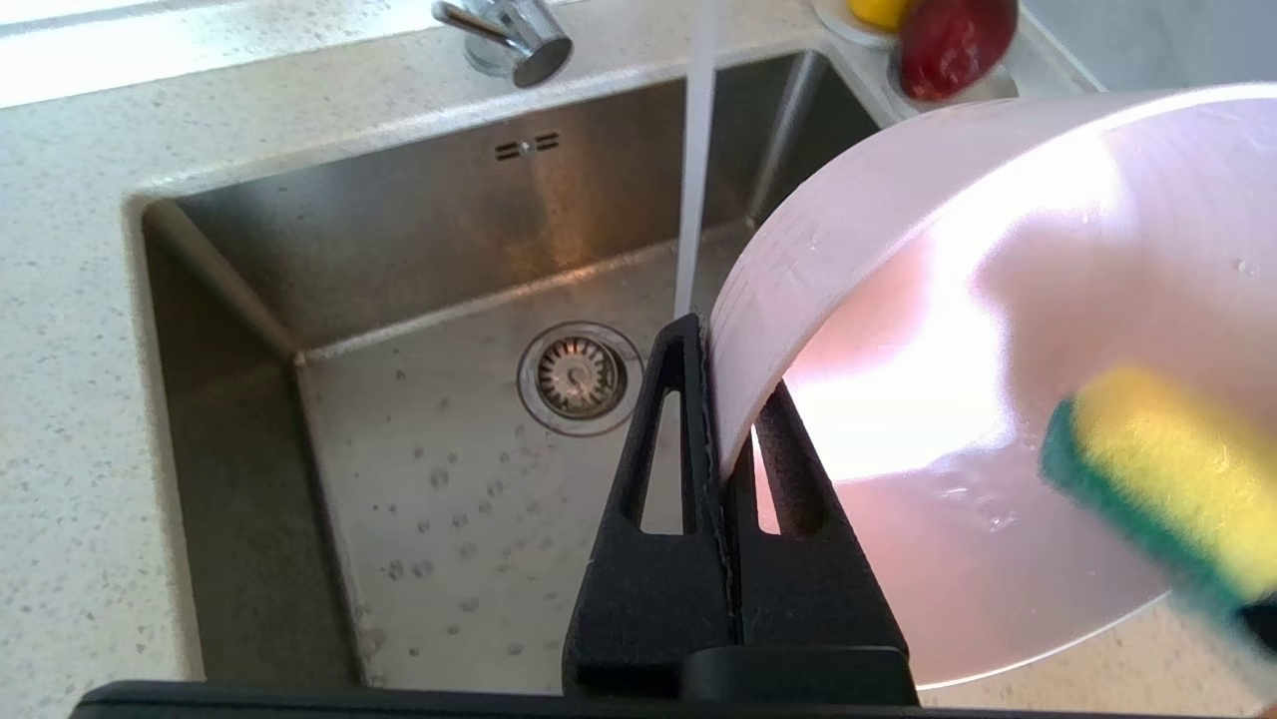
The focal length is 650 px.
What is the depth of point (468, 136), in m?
0.443
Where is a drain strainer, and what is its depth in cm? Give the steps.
Pixel: (579, 365)
Edge pixels: (566, 433), (590, 323)
Apparent size = sqrt((590 - 566)^2 + (433 - 323)^2) = 113 px
Real size ≈ 10.4 cm
Distance from the camera = focal length * real size / apparent size = 650 * 10.4 / 113 = 59.8 cm
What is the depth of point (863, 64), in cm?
47.7
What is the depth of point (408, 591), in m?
0.500
